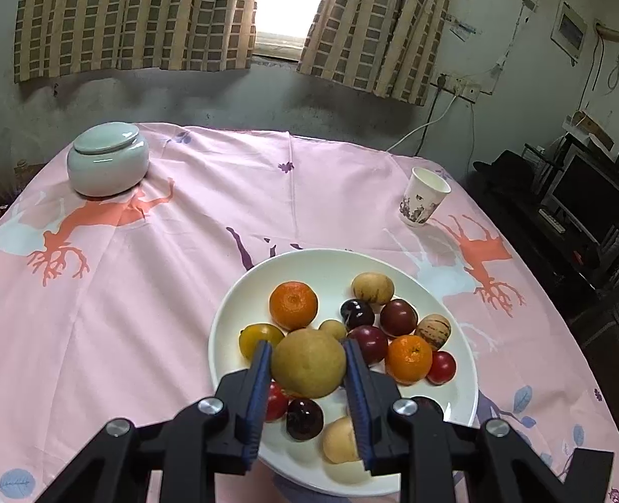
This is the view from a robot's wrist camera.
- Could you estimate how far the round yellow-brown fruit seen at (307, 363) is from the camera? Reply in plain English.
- Seen from the camera, the round yellow-brown fruit seen at (307, 363) lies at a depth of 10 cm.
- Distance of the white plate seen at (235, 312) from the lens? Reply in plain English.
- Looking through the camera, the white plate seen at (235, 312) is about 27 cm away.
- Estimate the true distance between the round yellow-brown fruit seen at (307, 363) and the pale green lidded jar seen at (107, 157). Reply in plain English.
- The vector from the round yellow-brown fruit seen at (307, 363) to the pale green lidded jar seen at (107, 157) has a length of 42 cm.
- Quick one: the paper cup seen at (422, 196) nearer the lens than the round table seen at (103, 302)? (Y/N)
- N
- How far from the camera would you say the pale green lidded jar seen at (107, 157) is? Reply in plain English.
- The pale green lidded jar seen at (107, 157) has a depth from the camera of 36 cm.
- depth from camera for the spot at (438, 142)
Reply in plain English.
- The camera is separated from the spot at (438, 142) by 120 cm.
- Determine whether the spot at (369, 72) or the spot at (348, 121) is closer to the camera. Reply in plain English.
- Between the spot at (348, 121) and the spot at (369, 72), the nearer to the camera turns out to be the spot at (369, 72).
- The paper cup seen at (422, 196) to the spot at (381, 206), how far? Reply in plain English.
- The real-world distance between the paper cup seen at (422, 196) and the spot at (381, 206) is approximately 8 cm.
